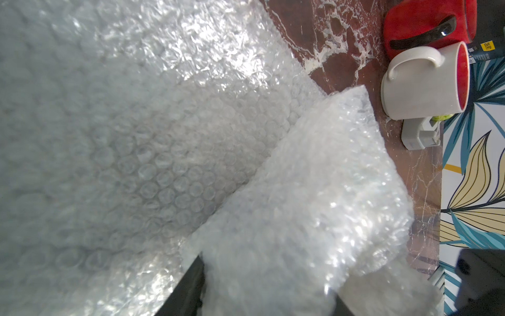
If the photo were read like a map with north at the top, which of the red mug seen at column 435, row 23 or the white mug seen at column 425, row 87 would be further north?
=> the red mug
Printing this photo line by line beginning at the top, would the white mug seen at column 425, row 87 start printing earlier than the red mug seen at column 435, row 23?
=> no
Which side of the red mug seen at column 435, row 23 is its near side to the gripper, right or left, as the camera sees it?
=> left
